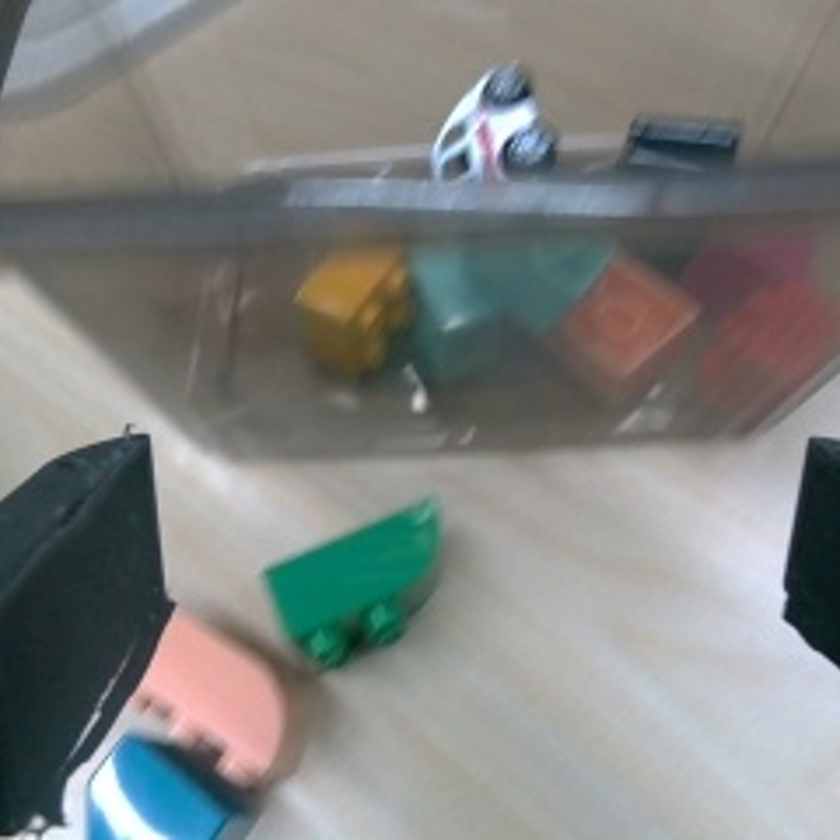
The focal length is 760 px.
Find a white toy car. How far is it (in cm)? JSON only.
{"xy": [495, 141], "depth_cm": 23.5}
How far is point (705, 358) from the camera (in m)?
0.183
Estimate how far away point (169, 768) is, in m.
0.173
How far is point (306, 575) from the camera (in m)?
0.190
